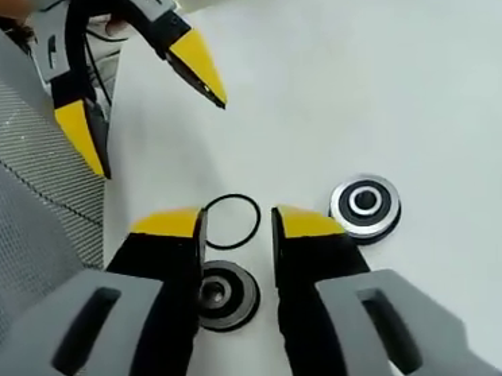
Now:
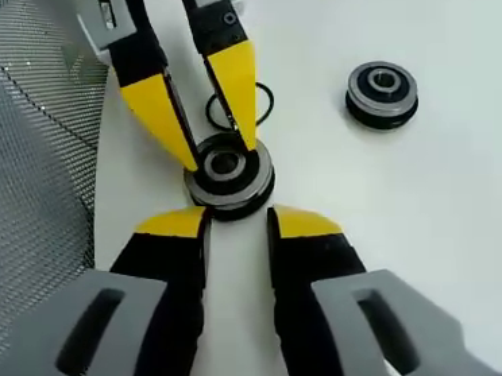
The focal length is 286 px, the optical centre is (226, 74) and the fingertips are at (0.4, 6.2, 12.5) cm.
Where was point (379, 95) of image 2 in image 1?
[361, 218]
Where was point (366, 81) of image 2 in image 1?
[348, 203]
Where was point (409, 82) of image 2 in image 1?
[391, 194]
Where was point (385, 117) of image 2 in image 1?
[368, 238]
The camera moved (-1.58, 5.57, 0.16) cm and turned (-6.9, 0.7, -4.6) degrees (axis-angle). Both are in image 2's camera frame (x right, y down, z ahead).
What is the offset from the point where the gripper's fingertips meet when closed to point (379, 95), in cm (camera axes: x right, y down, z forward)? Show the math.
Same point in image 1: (361, 218)
Lens distortion: too large to triangulate
Depth by eye ≈ 13.6 cm
Right of the camera ≈ 8.1 cm
Down from the camera ≈ 1.1 cm
From the fingertips = (right, down, depth) − fingertips = (8.1, 1.1, 13.6) − (0.4, 6.2, 12.5) = (7.7, -5.1, 1.1) cm
If I closed now, would that point be between the fingertips? no
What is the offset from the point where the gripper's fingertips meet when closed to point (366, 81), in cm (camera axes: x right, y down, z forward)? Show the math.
Same point in image 1: (348, 203)
Lens distortion: too large to triangulate
Depth by eye ≈ 14.5 cm
Right of the camera ≈ 7.7 cm
Down from the camera ≈ 0.4 cm
From the fingertips = (right, down, depth) − fingertips = (7.7, 0.4, 14.5) − (0.4, 6.2, 12.5) = (7.3, -5.8, 2.0) cm
If I closed now, would that point be between the fingertips? no
